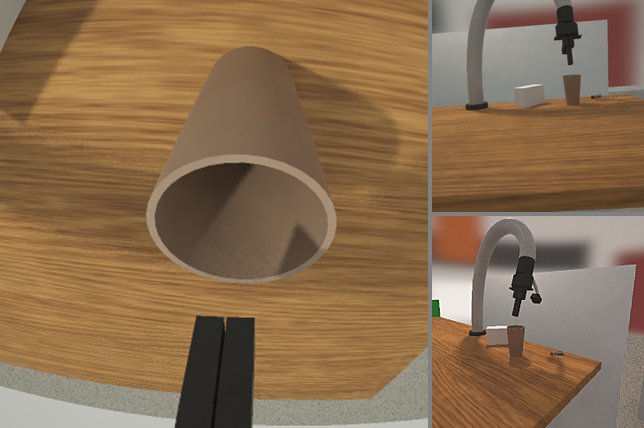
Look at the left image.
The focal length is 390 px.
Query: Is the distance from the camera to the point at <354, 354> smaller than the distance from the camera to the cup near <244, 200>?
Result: nope
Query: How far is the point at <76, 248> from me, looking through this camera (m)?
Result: Depth: 0.34 m.
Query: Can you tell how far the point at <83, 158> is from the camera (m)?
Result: It's about 0.27 m away.
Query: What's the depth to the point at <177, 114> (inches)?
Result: 9 in.
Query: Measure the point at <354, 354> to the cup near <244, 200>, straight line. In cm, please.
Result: They're about 38 cm apart.
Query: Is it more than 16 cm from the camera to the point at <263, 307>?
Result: yep
